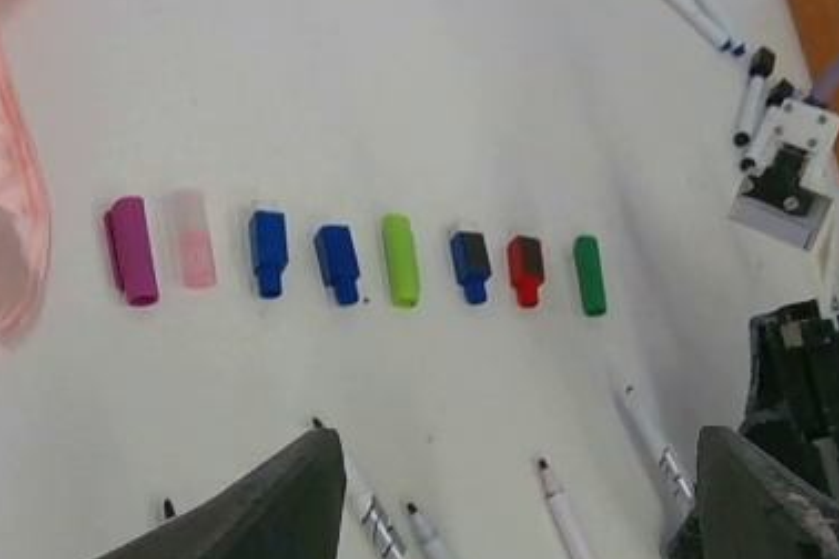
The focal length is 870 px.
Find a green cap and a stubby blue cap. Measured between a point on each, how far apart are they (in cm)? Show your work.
Green cap: pixel (400, 258), depth ≈ 37.4 cm
Stubby blue cap: pixel (336, 253), depth ≈ 35.8 cm
Offset in the image plane ≈ 2.4 cm
Depth offset = 37.4 - 35.8 = 1.6 cm
Straight-line distance = √(offset in the image plane² + depth offset²) = √(2.4² + 1.6²) = 2.9 cm
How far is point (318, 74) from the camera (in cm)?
40.8
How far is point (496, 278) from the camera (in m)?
0.408
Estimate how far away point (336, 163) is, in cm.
39.0
